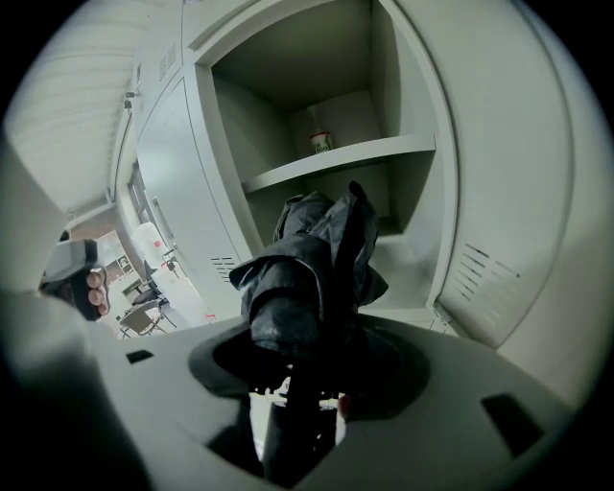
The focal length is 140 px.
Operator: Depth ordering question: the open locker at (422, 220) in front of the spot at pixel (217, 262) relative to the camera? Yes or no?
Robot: Yes
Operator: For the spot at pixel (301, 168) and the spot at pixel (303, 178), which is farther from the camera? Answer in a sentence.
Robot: Checking the spot at pixel (301, 168) against the spot at pixel (303, 178), the farther from the camera turns out to be the spot at pixel (303, 178).
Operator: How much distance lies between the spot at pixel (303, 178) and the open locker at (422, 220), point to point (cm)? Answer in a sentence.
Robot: Taking depth into account, the spot at pixel (303, 178) and the open locker at (422, 220) are 40.9 centimeters apart.
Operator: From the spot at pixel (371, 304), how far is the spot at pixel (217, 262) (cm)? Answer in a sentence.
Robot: Measured in 3D, the distance from the spot at pixel (371, 304) to the spot at pixel (217, 262) is 28.0 centimeters.
